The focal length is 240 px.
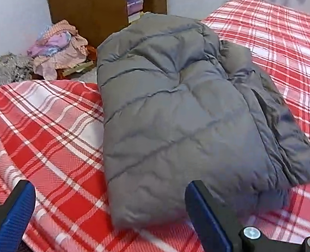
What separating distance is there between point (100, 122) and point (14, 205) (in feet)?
0.912

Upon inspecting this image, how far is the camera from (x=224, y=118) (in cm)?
22.7

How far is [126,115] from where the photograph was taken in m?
0.249

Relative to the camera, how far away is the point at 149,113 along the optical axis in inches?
9.51

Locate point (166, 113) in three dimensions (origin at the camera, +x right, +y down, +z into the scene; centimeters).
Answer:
(1.2, -1.2, 23.7)

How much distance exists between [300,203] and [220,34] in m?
0.566

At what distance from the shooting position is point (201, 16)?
7.759 ft

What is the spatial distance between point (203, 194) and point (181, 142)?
0.116 meters

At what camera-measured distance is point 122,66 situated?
305 mm

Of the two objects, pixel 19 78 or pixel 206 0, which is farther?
pixel 206 0

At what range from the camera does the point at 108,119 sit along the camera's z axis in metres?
0.266

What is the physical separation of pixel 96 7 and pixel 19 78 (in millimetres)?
752

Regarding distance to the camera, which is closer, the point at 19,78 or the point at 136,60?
the point at 136,60

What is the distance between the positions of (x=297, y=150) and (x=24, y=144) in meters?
0.356

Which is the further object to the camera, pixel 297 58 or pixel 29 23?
pixel 29 23

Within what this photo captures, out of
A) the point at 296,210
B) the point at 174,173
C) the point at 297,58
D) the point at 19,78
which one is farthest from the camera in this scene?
the point at 19,78

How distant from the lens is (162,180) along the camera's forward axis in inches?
8.11

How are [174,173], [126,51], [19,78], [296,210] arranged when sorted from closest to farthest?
[174,173]
[296,210]
[126,51]
[19,78]

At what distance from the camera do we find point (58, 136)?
33.2 centimetres

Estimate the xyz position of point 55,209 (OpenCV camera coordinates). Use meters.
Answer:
(-0.110, 0.096, 0.245)

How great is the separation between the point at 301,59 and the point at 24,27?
72.68 inches

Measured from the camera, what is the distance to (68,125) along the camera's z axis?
1.156 feet

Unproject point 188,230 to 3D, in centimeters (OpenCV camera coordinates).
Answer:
(3.9, 10.9, 23.5)
